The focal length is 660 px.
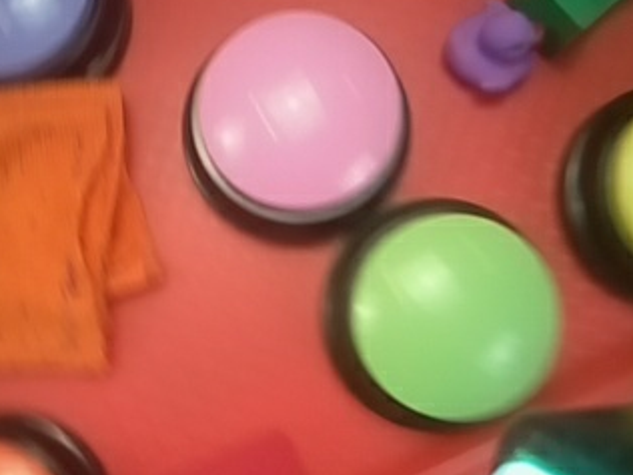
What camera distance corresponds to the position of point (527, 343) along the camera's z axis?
0.232 meters

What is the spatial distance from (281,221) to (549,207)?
0.106 m

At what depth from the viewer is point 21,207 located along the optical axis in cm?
23.8

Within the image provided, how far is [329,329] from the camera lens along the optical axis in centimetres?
24.5

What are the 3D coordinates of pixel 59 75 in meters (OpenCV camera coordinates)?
(-0.096, -0.062, 0.243)

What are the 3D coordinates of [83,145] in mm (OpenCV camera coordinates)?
(-86, -35, 240)

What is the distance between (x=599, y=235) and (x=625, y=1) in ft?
0.333

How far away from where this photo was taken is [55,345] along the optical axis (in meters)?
0.235

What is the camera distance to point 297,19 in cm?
24.0

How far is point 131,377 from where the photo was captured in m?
0.246

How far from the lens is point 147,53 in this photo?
0.265 meters

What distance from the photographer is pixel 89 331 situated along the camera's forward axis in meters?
0.236

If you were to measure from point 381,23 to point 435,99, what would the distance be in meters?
0.038

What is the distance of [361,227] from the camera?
251 mm

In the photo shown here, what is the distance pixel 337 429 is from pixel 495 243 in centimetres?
8.9

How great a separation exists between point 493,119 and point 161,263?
0.465 feet

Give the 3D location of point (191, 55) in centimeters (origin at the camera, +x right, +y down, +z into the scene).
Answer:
(-5.0, -7.3, 26.6)

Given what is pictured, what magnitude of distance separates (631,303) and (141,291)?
0.621 feet
